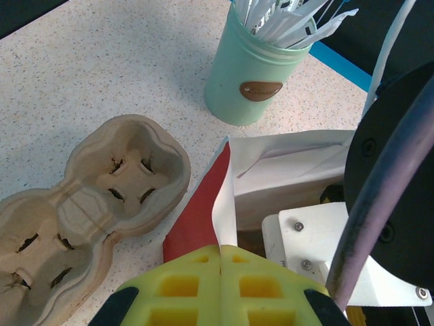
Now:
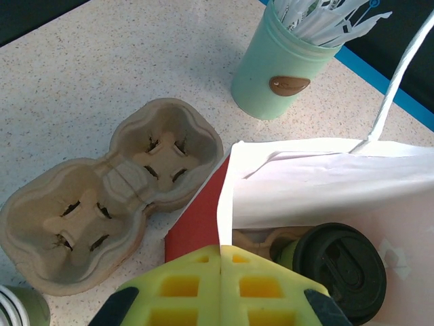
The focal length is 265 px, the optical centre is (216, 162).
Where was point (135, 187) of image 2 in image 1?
[94, 217]
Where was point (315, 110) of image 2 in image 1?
[294, 111]
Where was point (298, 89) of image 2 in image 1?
[271, 94]
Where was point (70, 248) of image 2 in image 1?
[28, 287]
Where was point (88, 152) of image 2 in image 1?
[52, 176]
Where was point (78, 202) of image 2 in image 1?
[36, 234]
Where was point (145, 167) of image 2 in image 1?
[109, 190]
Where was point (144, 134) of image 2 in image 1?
[105, 155]
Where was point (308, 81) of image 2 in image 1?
[281, 84]
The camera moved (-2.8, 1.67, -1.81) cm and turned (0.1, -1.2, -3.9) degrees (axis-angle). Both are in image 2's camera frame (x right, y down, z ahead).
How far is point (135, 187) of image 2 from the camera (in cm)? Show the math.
In image 1: (94, 217)
Lens distortion: small
Corrected for the turn = (94, 217) rotated by (-0.1, 1.2, 3.9) degrees = (97, 209)
Disparity in x = 97 - 135 = -38 px
Pixels from centre = 97 - 216 = -119 px
Depth = (focal length * move right - pixels from centre * move ahead) / disparity = (265 * (-2.8) - (-119) * (-1.81)) / (-38) = (-742 - 215.39) / (-38) = -957.39 / (-38) = 25.2 cm
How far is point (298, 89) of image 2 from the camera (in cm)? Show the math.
In image 1: (271, 94)
Lens distortion: small
Corrected for the turn = (271, 94) rotated by (-0.1, 1.2, 3.9) degrees = (281, 98)
Disparity in x = 281 - 298 = -17 px
Pixels from centre = 281 - 216 = 65 px
Depth = (focal length * move right - pixels from centre * move ahead) / disparity = (265 * (-2.8) - 65 * (-1.81)) / (-17) = (-742 - (-117.65)) / (-17) = -624.35 / (-17) = 36.7 cm
